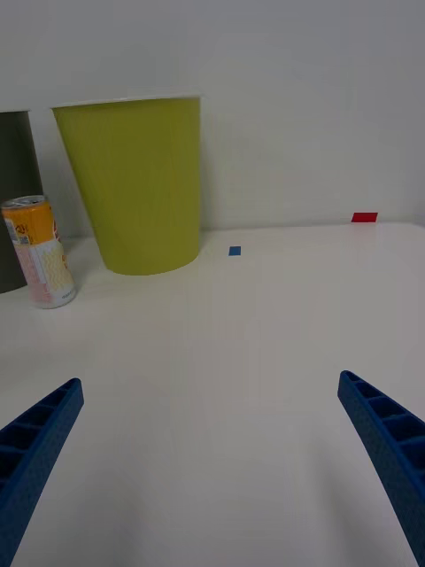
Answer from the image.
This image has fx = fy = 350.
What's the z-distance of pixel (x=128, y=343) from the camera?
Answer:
36.8 cm
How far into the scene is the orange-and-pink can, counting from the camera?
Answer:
40.9 cm
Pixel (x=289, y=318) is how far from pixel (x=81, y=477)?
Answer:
25.0 cm
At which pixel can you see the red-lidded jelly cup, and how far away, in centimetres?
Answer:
I can't see the red-lidded jelly cup here.
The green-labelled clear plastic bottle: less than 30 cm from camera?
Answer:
I can't spot any green-labelled clear plastic bottle.
